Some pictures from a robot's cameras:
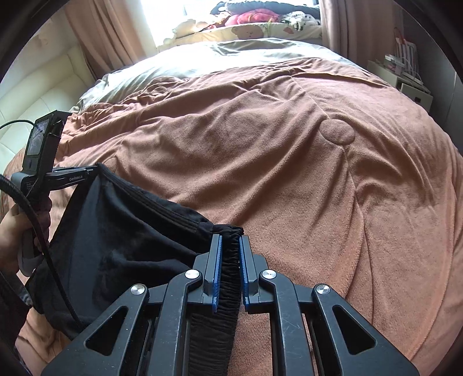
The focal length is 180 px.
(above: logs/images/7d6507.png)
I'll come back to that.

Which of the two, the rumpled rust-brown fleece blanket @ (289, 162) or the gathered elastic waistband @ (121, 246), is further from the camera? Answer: rumpled rust-brown fleece blanket
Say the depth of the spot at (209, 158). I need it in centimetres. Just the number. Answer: 23.8
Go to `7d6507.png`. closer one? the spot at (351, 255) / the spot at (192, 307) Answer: spot at (192, 307)
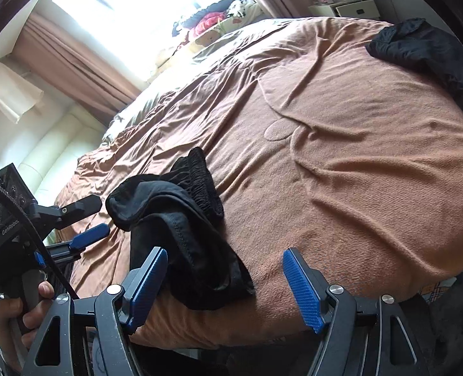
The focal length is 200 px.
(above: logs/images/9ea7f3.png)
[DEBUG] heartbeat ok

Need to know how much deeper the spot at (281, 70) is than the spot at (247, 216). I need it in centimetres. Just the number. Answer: 18.2
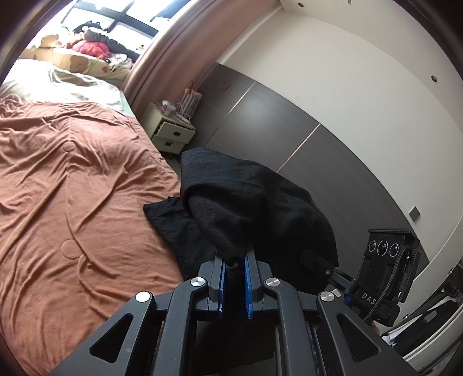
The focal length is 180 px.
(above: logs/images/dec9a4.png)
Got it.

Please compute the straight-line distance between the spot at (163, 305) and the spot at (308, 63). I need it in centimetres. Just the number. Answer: 172.9
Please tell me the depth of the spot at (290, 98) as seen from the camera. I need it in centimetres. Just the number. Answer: 119.5
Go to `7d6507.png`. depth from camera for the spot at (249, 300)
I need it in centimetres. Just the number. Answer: 6.7
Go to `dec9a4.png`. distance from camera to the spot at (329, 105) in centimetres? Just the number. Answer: 105.0
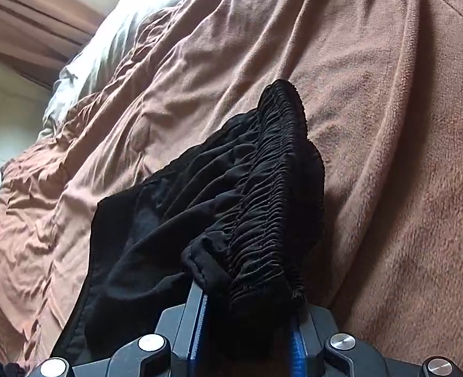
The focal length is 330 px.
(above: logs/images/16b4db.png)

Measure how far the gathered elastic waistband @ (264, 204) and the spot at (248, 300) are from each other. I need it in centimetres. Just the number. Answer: 3.3
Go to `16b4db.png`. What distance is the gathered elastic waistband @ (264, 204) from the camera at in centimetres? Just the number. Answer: 11.1
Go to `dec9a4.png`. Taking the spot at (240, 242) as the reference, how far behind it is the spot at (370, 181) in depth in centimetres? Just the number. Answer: 83.7
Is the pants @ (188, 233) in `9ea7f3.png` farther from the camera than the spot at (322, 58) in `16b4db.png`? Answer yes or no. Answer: No.
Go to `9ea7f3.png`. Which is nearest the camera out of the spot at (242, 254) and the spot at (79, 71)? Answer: spot at (242, 254)
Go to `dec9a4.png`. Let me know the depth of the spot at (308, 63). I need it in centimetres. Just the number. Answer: 108.0
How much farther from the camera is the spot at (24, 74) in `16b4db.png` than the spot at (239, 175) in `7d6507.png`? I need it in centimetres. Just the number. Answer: 123.6
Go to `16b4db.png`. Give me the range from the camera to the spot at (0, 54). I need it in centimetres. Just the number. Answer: 131.5
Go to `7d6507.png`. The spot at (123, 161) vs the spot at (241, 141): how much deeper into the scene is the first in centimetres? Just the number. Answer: 3.9
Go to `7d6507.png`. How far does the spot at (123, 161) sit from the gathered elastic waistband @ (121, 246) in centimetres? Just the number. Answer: 17.5
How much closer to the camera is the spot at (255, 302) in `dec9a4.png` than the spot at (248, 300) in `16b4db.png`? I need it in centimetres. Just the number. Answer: 2.4
